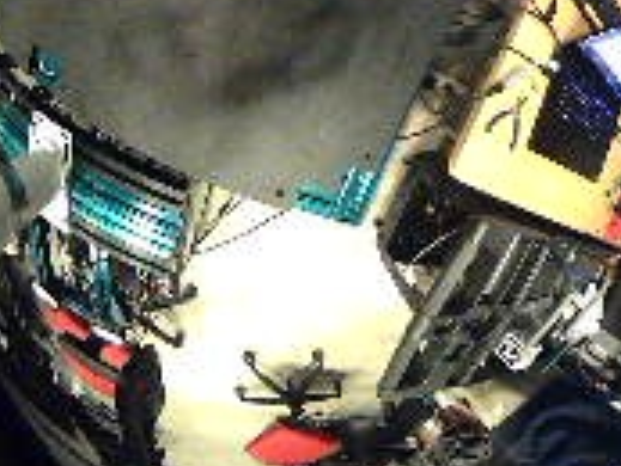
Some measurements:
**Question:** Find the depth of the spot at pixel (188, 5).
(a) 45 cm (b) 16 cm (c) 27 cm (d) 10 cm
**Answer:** (c)

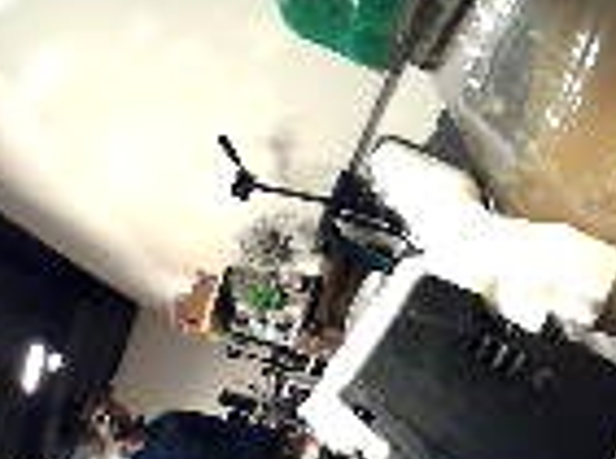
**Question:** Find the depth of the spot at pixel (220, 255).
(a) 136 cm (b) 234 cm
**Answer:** (b)

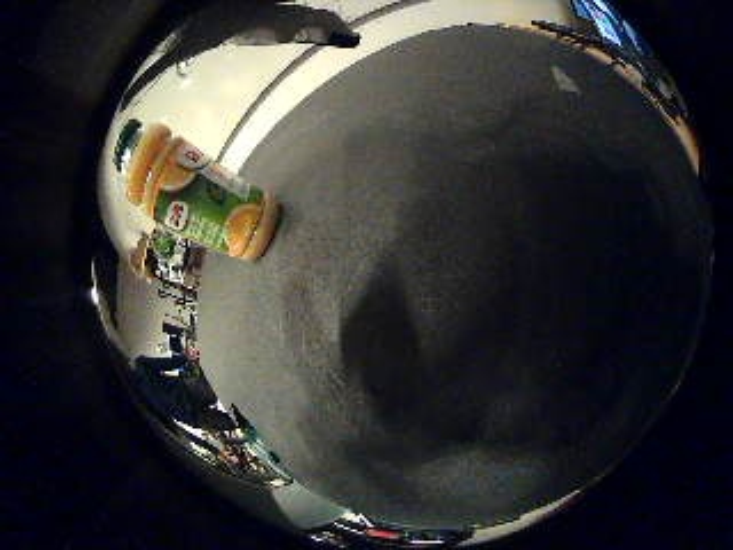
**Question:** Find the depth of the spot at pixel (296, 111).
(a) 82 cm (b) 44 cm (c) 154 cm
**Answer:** (b)

